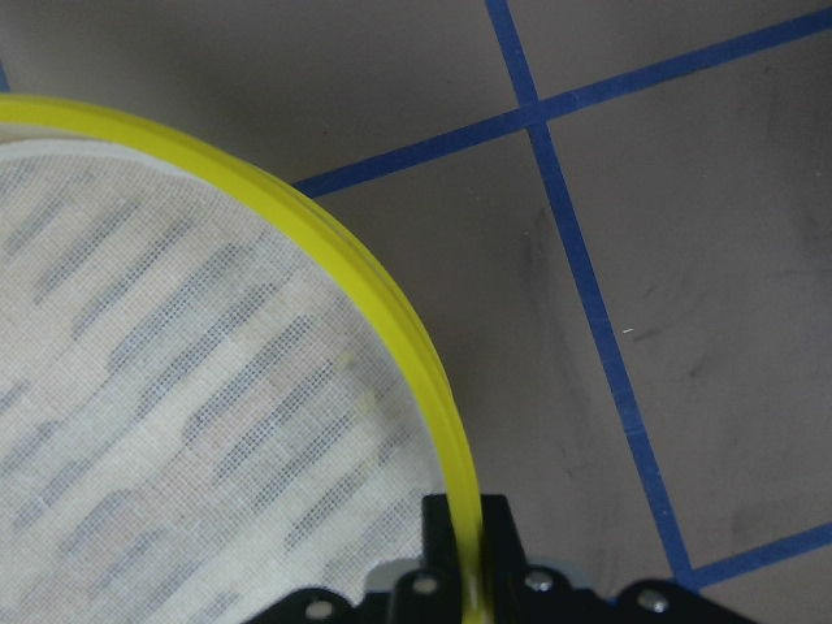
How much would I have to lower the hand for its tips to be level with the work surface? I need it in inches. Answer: Roughly 5.1 inches.
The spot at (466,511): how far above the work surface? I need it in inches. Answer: Roughly 6.0 inches.
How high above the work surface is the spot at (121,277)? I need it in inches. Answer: Roughly 5.1 inches.
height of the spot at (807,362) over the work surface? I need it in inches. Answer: Roughly 0.0 inches.
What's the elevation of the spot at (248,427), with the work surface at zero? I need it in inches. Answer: Roughly 4.9 inches.
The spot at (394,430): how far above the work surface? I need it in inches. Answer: Roughly 5.2 inches.
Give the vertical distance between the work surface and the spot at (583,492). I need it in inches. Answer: Roughly 0.0 inches.
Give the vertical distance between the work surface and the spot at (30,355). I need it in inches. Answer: Roughly 5.0 inches.
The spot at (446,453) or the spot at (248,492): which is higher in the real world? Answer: The spot at (446,453).
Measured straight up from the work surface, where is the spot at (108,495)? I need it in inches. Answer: Roughly 4.8 inches.
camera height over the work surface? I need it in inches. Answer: Roughly 11.4 inches.
